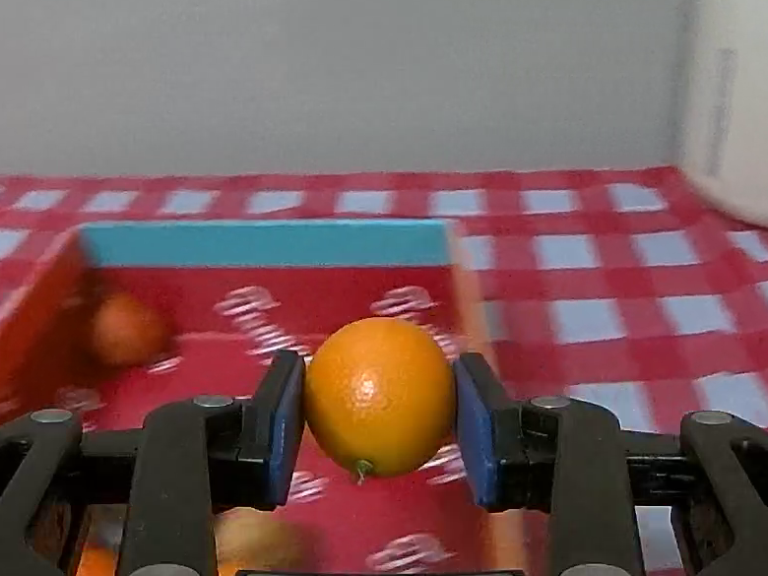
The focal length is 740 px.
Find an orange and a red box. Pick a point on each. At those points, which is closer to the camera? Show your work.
Orange: pixel (377, 395), depth ~ 13.1 cm
Red box: pixel (18, 350), depth ~ 24.4 cm
Depths: 13.1 < 24.4
Closer: orange
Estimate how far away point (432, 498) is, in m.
0.237
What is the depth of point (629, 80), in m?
0.497
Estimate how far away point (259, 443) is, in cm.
10.3
